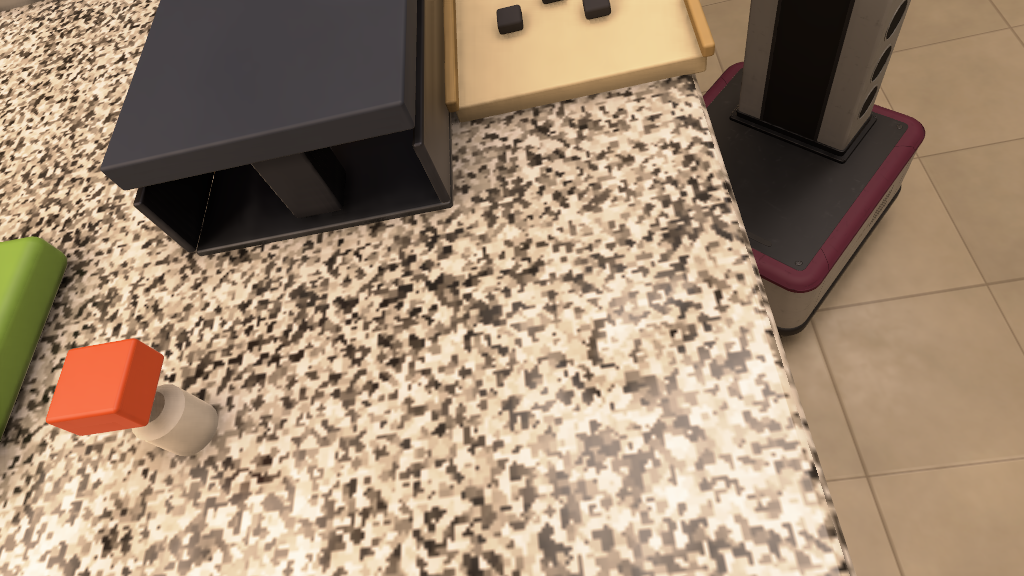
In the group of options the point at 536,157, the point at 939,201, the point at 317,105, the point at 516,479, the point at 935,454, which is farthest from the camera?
the point at 939,201

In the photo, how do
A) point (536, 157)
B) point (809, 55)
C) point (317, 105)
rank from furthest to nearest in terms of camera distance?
point (809, 55) > point (536, 157) > point (317, 105)

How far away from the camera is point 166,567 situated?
0.289m

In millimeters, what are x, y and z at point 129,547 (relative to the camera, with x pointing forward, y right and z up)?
(298, -179, -122)

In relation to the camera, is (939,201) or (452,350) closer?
(452,350)

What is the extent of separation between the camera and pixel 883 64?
1004mm

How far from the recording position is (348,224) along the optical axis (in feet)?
1.203

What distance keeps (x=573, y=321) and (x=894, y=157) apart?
3.407ft

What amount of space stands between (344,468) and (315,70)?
0.195m

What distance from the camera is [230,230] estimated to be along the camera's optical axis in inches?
15.09

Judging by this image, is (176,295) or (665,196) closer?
(665,196)

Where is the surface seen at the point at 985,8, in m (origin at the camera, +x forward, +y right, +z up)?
(1.526, 1.135, 0.670)

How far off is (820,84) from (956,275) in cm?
50.1

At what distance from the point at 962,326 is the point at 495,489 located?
1.220 metres

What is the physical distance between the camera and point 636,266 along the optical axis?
315mm

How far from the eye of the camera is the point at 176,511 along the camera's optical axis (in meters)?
0.302

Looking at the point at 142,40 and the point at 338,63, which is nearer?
the point at 338,63

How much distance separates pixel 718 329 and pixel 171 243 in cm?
32.6

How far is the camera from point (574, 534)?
258mm

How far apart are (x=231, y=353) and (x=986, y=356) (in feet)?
4.175

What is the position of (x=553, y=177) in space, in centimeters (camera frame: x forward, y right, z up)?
(35.5, 2.3, 6.2)

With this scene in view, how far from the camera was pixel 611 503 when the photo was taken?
26.1 centimetres

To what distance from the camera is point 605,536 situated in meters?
0.256
